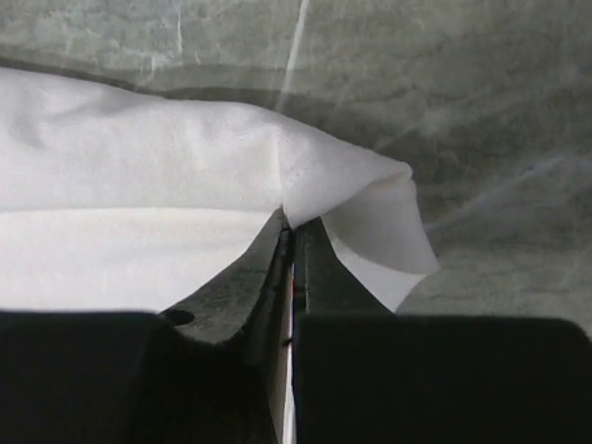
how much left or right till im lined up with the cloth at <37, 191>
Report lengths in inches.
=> Left: 3.1 in
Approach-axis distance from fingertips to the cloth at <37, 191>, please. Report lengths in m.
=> 0.012 m
